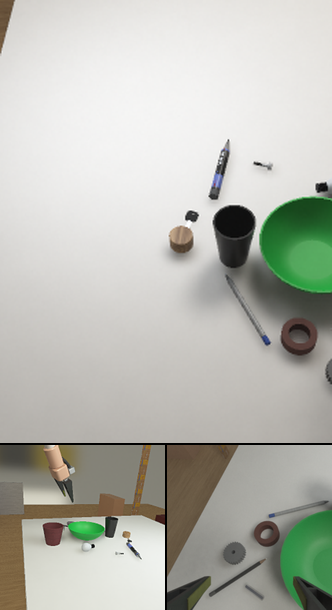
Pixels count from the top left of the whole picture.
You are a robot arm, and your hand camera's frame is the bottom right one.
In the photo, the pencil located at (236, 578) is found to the left of the gripper.
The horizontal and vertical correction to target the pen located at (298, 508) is 8.5 centimeters to the right and 7.6 centimeters up.
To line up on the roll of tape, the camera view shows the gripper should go up.
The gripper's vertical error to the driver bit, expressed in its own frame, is 8.1 centimeters down.
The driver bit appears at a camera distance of 28.0 centimeters.
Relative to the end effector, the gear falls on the left.
